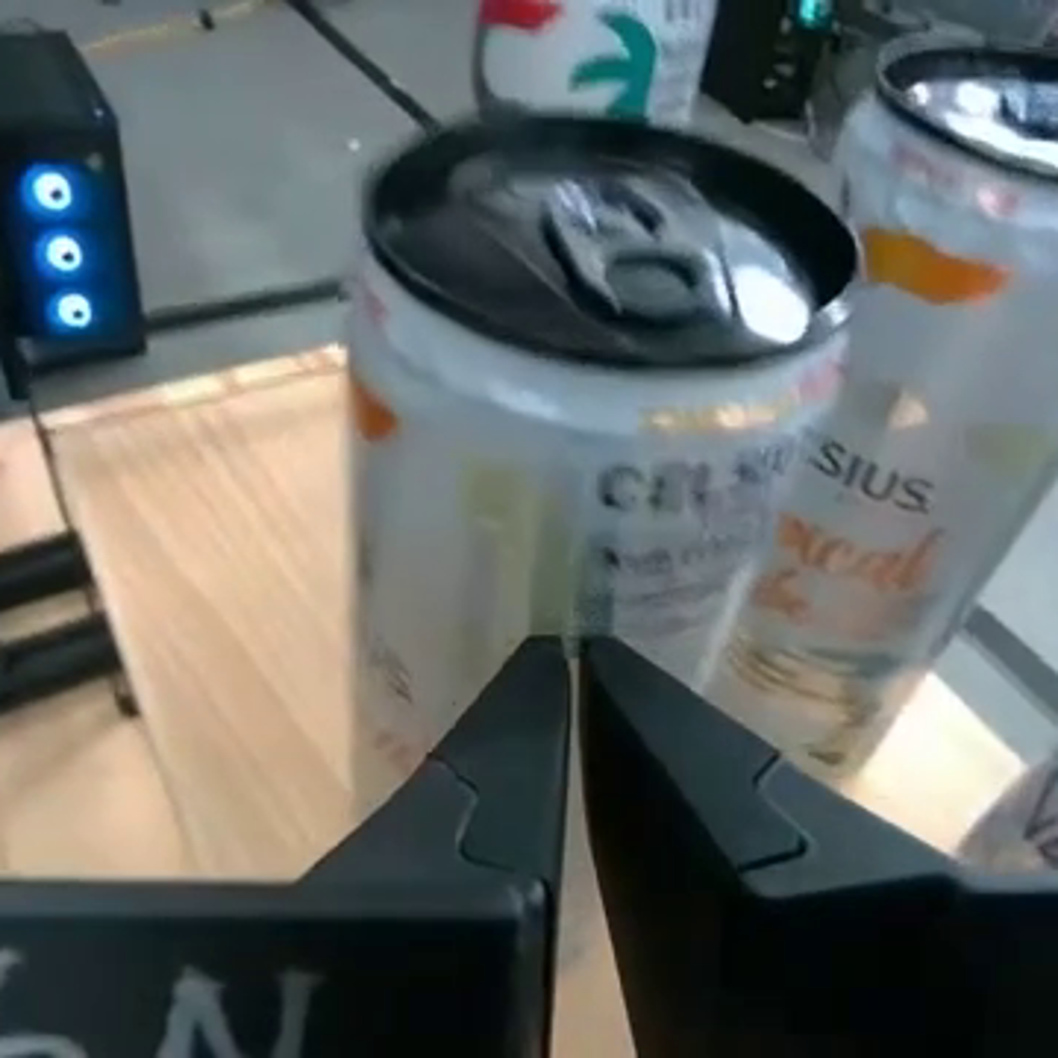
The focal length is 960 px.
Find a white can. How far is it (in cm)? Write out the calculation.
Pixel: (609, 268)
Edge pixels: (353, 458), (791, 450)
Size in the image = sqrt((791 - 353)^2 + (458 - 450)^2) = 438 px
Actual size ≈ 4.8 cm
Distance = focal length * actual size / size in the image = 960 * 4.8 / 438 = 10.5 cm
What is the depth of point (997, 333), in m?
0.140
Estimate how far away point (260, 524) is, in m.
0.280
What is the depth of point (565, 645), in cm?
10.8
